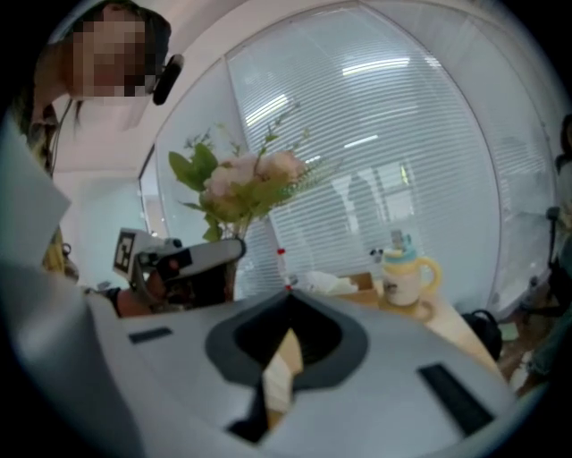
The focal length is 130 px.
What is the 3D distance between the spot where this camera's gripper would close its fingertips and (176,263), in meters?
0.107

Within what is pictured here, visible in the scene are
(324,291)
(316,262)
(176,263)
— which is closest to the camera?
(176,263)

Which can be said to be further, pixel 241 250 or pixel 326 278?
pixel 326 278

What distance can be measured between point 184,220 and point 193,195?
24.1 centimetres

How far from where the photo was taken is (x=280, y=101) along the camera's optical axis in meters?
0.488

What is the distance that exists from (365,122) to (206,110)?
0.968 metres

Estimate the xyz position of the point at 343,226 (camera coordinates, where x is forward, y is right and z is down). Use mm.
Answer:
(483, 207, 4)

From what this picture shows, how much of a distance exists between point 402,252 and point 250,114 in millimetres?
847

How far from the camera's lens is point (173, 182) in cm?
88.5

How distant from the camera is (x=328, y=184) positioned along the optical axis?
0.481m

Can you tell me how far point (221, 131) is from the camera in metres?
0.633

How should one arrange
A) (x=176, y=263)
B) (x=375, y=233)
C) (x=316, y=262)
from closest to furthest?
1. (x=176, y=263)
2. (x=375, y=233)
3. (x=316, y=262)

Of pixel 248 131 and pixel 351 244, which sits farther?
pixel 248 131

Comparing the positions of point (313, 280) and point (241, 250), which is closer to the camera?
point (241, 250)

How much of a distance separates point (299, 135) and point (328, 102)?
0.185 metres

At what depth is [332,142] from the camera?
0.447m

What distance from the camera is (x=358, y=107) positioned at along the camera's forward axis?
377mm

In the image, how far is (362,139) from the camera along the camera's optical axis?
1.319 ft

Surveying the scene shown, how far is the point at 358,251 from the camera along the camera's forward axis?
473 millimetres

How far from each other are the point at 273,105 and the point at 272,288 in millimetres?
904

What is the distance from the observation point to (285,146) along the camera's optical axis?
52.0 cm

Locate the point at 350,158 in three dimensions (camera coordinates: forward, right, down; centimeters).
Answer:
(43.2, 22.6, -24.2)

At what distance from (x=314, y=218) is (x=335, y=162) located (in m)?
0.229

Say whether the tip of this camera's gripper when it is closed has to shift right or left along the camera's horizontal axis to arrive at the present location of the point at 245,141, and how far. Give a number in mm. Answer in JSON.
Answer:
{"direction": "left", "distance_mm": 206}

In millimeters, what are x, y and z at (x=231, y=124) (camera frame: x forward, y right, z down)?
(602, -314, -552)

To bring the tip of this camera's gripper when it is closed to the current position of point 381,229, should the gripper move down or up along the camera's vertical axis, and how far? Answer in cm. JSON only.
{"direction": "up", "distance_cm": 3.9}

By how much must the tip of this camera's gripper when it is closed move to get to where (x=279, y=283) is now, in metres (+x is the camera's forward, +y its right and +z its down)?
(0.533, -0.038, 0.234)
